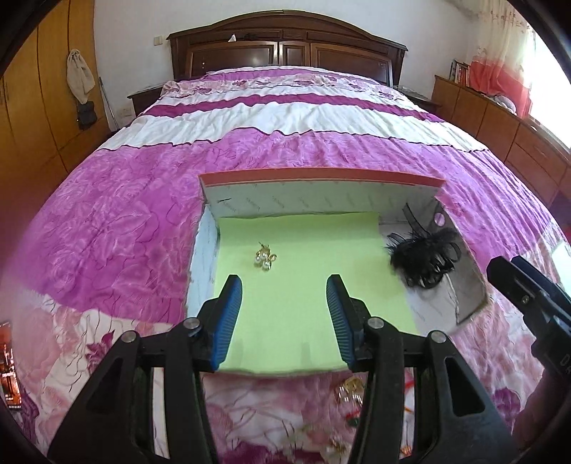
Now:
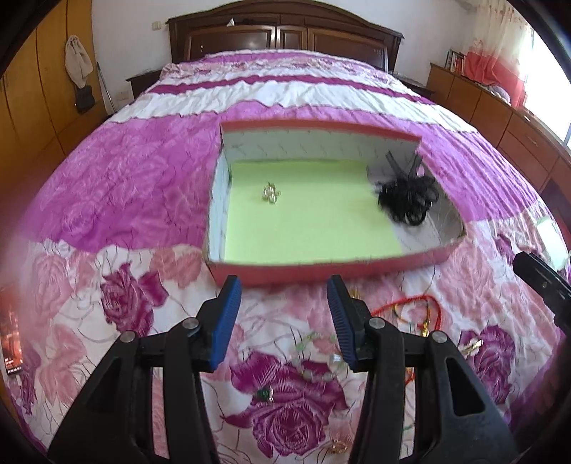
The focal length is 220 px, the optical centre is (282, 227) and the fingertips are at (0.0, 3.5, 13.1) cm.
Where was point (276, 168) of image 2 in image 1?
[272, 224]
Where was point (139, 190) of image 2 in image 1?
[120, 244]
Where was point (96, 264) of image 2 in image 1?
[79, 329]
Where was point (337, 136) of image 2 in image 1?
[344, 185]
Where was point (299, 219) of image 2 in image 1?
[297, 291]
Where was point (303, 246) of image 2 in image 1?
[300, 326]
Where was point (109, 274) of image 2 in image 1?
[92, 344]
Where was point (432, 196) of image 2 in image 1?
[453, 255]
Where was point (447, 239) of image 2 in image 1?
[466, 304]
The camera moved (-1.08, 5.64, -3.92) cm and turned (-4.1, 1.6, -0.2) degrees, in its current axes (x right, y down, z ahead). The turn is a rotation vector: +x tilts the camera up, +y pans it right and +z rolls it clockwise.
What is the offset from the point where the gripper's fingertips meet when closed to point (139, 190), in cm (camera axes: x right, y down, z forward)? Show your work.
In image 1: (120, 244)
Lens distortion: too large to triangulate
Depth ≈ 25.3 cm
Right of the camera ≈ -19.7 cm
Down from the camera ≈ -5.1 cm
From the fingertips = (right, down, depth) - fingertips = (-19.7, -5.1, 25.3) - (0.0, 3.5, 13.1) = (-19.7, -8.6, 12.2) cm
Would closing now pinch that exact spot? no
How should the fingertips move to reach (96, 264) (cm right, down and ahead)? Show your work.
In image 1: (79, 329)
Lens distortion: too large to triangulate
Depth ≈ 17.8 cm
Right of the camera ≈ -20.8 cm
Down from the camera ≈ 4.1 cm
From the fingertips = (right, down, depth) - fingertips = (-20.8, 4.1, 17.8) - (0.0, 3.5, 13.1) = (-20.8, 0.6, 4.7) cm
Would closing now pinch that exact spot? no
